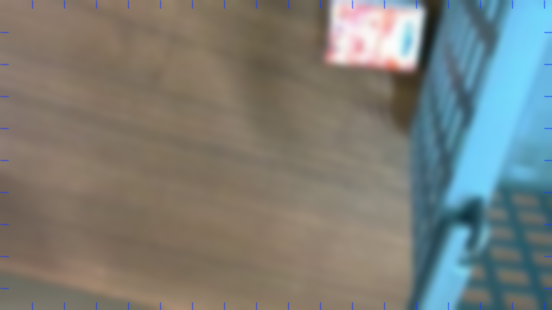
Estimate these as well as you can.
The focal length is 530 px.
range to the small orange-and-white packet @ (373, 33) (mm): 401
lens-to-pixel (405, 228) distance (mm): 537
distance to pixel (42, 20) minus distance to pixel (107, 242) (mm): -128
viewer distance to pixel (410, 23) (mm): 395
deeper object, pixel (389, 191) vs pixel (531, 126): pixel (389, 191)
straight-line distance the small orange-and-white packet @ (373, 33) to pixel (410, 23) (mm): 30
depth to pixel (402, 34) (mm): 399
